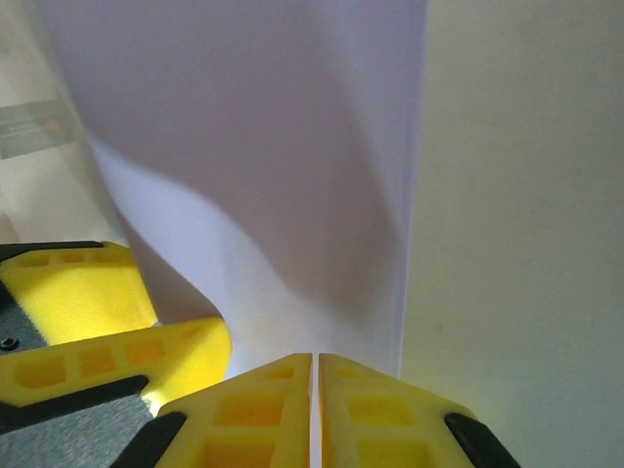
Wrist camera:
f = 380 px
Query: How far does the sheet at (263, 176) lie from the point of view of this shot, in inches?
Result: 3.4 in
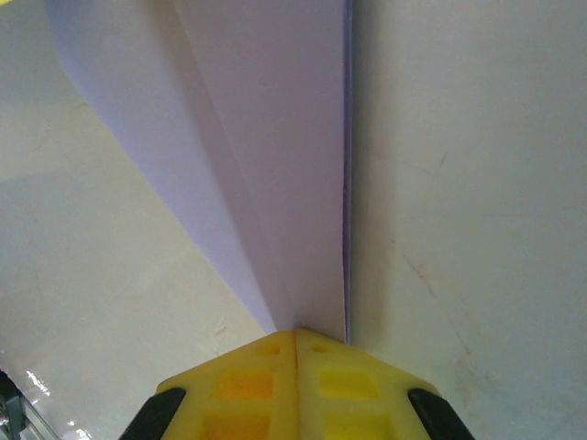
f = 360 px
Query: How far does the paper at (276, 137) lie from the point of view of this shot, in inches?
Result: 3.1 in
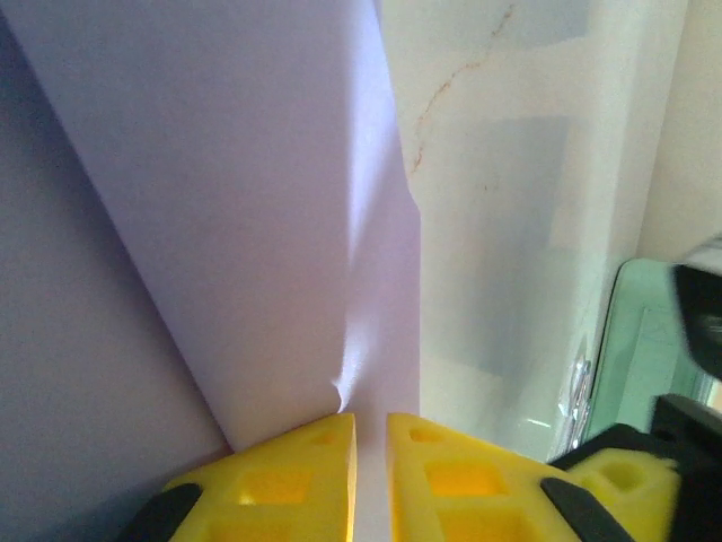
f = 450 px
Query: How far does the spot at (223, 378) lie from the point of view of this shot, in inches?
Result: 2.8 in
